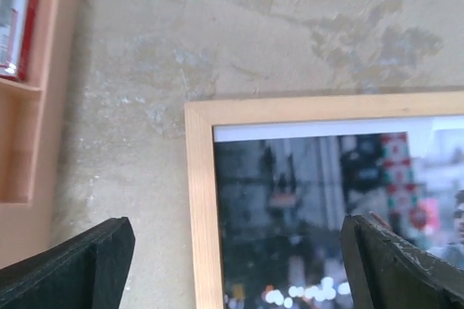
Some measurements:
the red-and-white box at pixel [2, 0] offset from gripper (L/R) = Left by 17 centimetres
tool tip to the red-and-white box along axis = 19 centimetres
